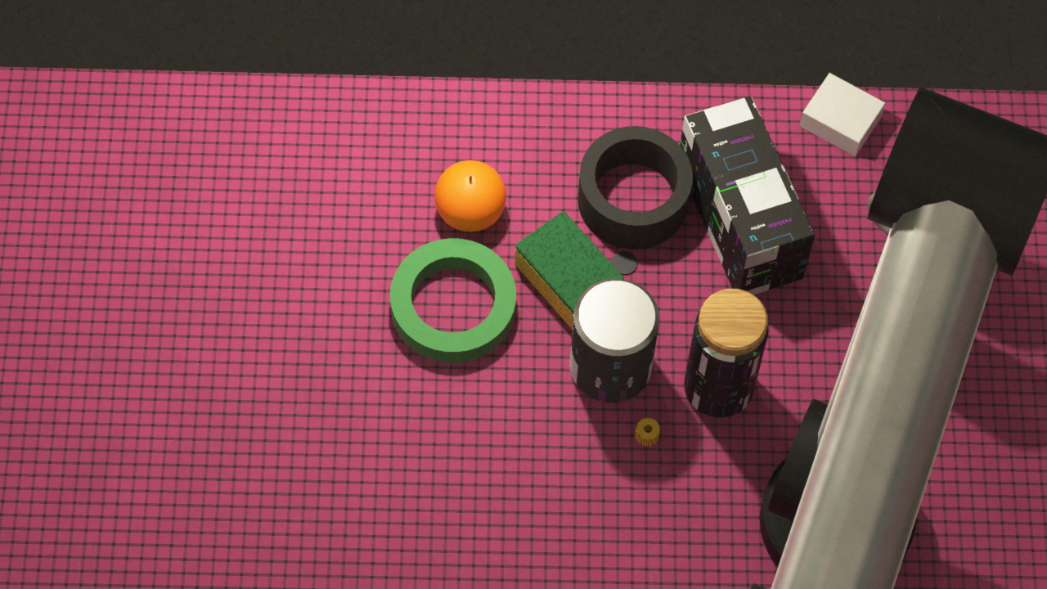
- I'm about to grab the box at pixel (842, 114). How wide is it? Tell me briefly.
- Probably around 0.2 feet.
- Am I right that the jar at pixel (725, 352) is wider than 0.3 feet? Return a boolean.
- False
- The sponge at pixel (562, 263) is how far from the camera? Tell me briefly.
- Approximately 7.5 feet.
